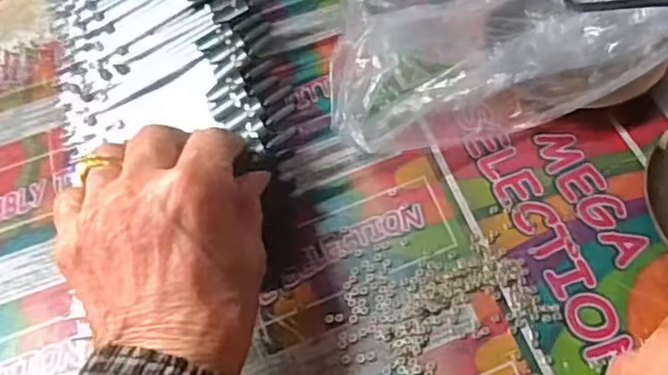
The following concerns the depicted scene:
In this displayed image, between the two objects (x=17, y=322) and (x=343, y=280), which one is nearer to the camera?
(x=343, y=280)

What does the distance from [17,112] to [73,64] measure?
0.046m

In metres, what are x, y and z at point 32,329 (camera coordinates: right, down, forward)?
(-0.146, 0.069, 0.364)

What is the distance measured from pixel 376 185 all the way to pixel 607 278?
0.447 ft

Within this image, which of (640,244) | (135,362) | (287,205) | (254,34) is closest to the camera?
(135,362)

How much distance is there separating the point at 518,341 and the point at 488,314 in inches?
0.75

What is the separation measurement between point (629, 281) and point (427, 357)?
106 mm

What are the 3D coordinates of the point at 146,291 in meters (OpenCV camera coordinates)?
(-0.067, 0.038, 0.259)

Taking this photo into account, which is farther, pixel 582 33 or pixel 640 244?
pixel 582 33

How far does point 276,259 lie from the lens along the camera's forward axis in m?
0.348

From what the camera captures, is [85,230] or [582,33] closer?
[85,230]

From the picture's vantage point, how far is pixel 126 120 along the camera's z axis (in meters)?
0.397

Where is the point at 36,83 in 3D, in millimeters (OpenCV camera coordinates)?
(-195, -72, 469)

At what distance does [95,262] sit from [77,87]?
0.679ft

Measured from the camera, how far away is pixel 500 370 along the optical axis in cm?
29.2

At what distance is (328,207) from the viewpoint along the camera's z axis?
363mm

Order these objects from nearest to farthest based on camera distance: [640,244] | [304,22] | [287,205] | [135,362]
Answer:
[135,362] → [640,244] → [287,205] → [304,22]

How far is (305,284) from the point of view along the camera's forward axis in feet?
1.123

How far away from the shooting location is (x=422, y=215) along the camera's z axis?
1.138 ft

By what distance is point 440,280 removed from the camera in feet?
1.058

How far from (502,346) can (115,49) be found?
0.306 meters

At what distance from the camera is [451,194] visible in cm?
35.0

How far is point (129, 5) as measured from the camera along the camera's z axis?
18.15 inches
